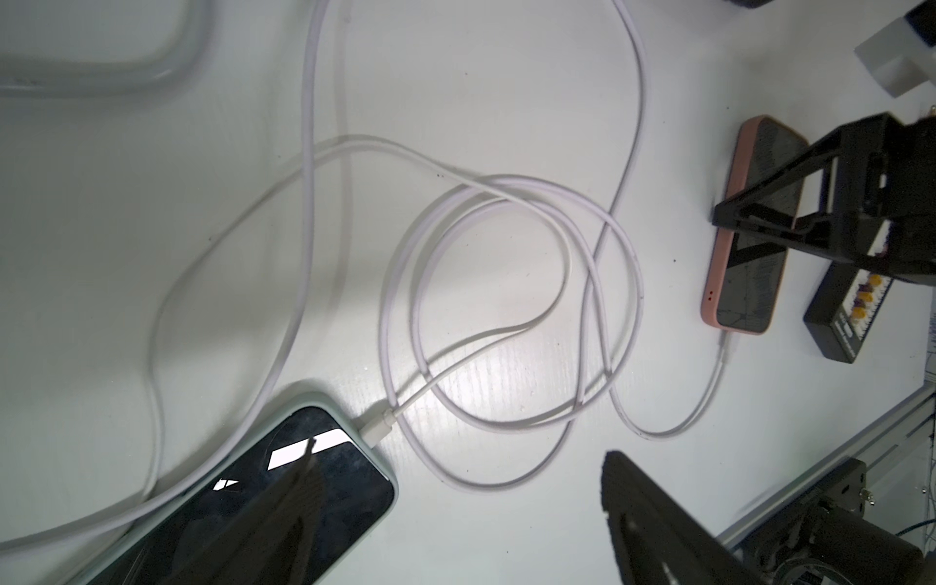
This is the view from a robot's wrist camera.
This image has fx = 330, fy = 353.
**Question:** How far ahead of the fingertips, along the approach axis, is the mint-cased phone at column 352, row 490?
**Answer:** The approach depth from the fingertips to the mint-cased phone at column 352, row 490 is about 0.037 metres.

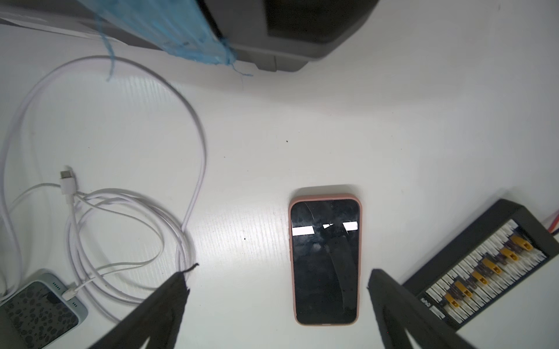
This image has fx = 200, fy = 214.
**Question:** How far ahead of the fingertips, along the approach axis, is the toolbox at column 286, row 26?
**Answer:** The approach depth from the fingertips to the toolbox at column 286, row 26 is about 0.026 metres.

